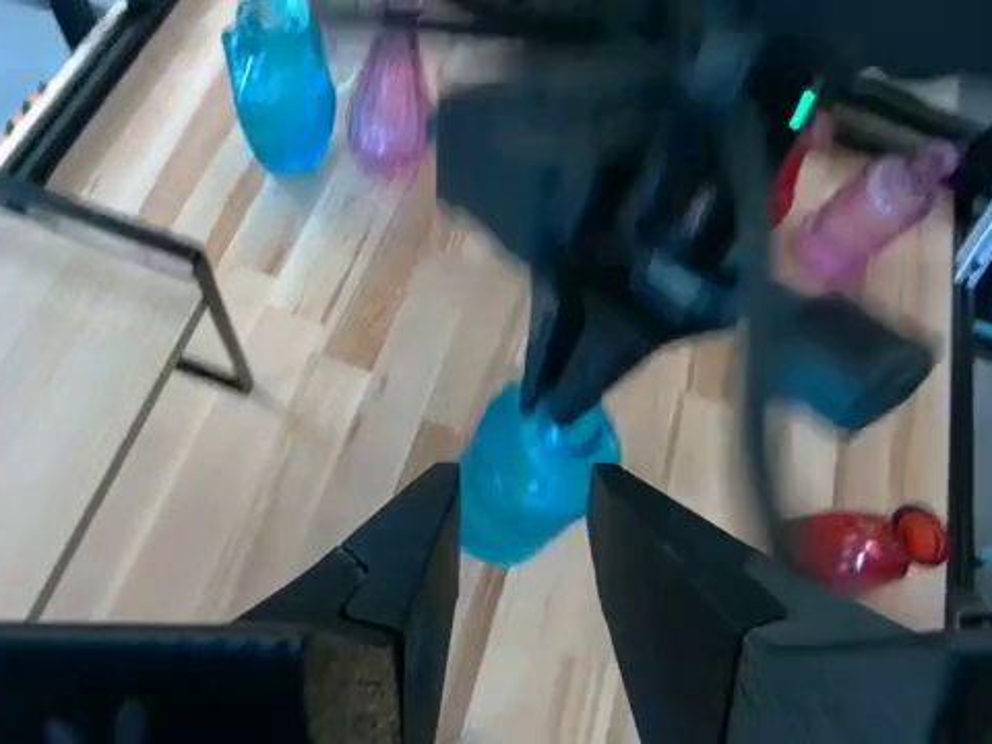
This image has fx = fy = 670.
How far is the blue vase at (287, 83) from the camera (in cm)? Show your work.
Real size ≈ 6.6 cm
Opposite edges: (232, 94), (330, 76)
Size in the image = √((330 − 232)² + (94 − 76)²) = 100 px
Distance = focal length × real size ÷ size in the image = 670 × 6.6 ÷ 100 = 44.2 cm
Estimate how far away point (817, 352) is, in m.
0.159
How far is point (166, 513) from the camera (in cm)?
42.1
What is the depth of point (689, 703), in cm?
7.1
